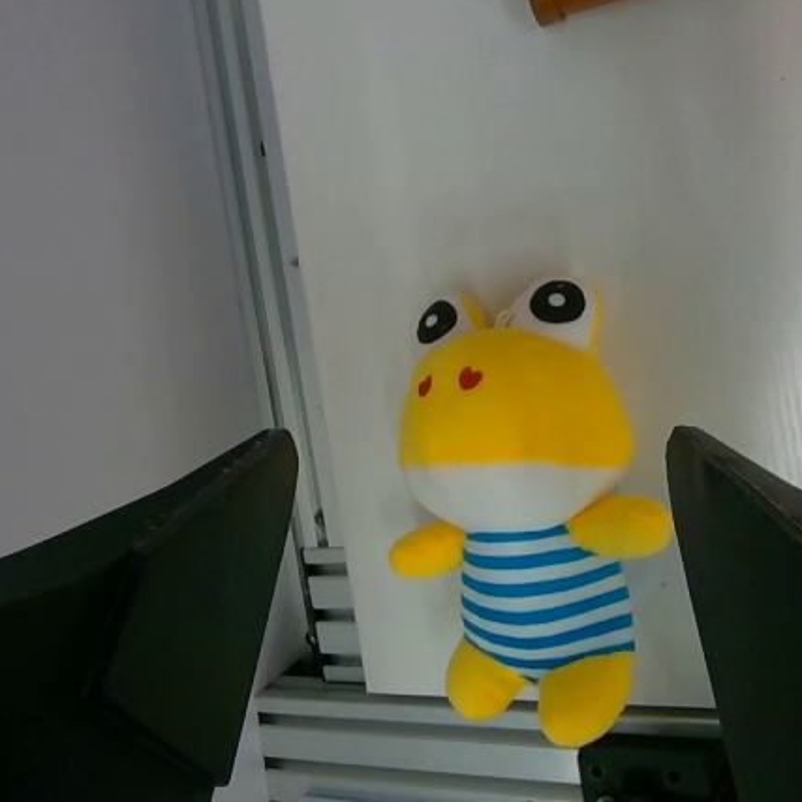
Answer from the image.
* **the blue-striped shirt located at <545, 600> camera range:** 31.6 centimetres.
* **width of the blue-striped shirt located at <545, 600>:** 7.7 centimetres.
